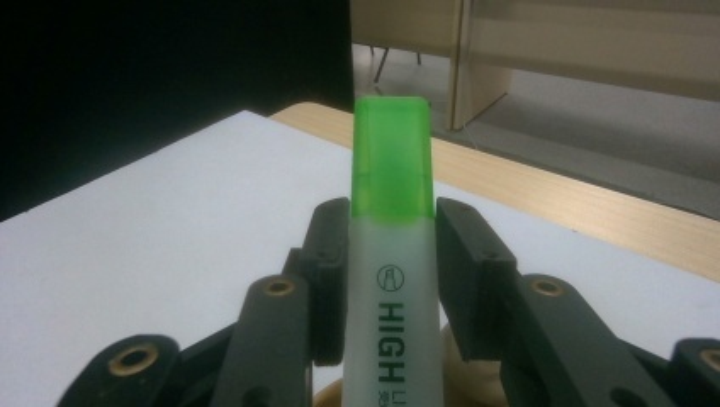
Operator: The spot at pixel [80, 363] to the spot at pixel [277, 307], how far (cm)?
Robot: 22.0 centimeters
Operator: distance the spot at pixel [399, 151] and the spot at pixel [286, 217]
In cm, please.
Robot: 21.9 centimeters
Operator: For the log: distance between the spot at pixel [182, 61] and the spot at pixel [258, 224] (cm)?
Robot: 67.0 centimeters
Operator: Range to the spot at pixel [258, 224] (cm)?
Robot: 29.5 centimeters
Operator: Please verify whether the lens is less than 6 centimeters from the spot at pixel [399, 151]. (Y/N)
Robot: N
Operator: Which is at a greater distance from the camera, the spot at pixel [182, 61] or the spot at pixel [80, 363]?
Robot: The spot at pixel [182, 61]
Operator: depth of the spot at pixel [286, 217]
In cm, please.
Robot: 29.9 centimeters
